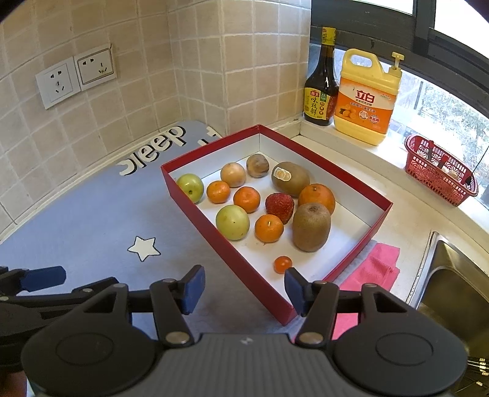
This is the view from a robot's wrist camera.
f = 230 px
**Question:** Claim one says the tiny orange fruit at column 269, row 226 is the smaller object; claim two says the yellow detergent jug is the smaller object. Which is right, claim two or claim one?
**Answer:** Claim one

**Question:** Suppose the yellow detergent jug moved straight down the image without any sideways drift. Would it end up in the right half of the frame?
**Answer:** Yes

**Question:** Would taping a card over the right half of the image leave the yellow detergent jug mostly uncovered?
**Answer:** No

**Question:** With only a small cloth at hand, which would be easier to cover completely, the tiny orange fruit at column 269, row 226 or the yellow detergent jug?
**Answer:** The tiny orange fruit

